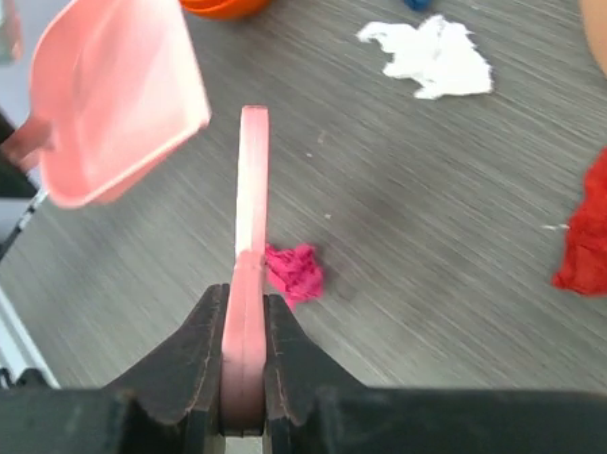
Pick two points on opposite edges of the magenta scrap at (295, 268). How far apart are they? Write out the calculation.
True span ≈ 4.4 cm
Edges: (295, 247), (295, 306)
Apparent span = 306 - 247 = 59 px
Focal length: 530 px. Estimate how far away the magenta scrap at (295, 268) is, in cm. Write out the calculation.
Distance = focal length · true span / apparent span = 530 · 4.4 / 59 = 39.5 cm
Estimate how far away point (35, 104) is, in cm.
35.6
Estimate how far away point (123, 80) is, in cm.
33.9
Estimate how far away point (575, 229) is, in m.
0.31
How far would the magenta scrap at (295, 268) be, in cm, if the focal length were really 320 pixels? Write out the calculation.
Distance = focal length · true span / apparent span = 320 · 4.4 / 59 = 23.9 cm
